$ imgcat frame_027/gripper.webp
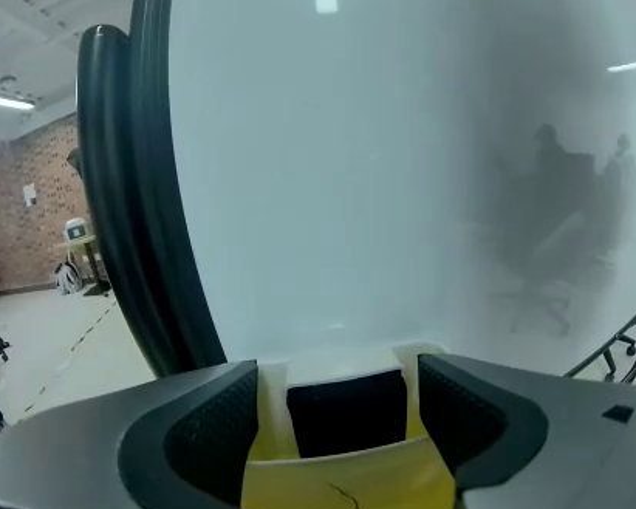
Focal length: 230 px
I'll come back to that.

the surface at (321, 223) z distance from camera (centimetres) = 10
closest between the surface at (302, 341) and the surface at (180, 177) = surface at (180, 177)
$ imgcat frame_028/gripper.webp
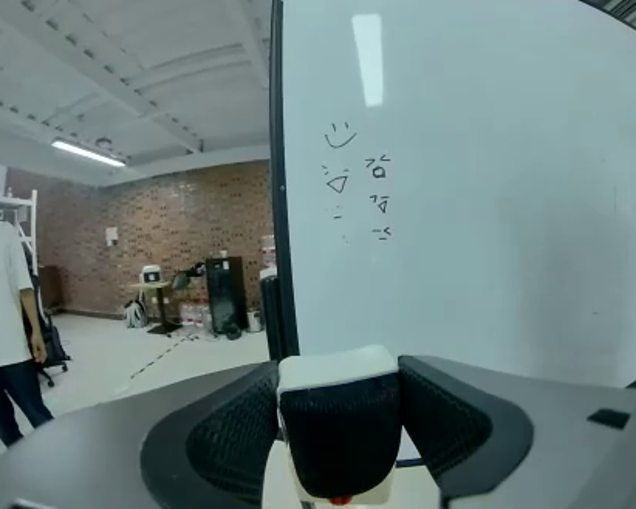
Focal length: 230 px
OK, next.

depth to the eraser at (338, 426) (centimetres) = 9
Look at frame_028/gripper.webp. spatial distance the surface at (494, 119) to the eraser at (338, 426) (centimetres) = 37
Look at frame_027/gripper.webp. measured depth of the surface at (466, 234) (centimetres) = 11
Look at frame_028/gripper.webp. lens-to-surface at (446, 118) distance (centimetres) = 25
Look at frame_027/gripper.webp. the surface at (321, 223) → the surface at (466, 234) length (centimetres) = 8
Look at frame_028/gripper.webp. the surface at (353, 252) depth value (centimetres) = 28
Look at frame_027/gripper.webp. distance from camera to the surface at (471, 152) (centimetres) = 9
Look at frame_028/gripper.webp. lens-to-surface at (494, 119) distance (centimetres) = 23
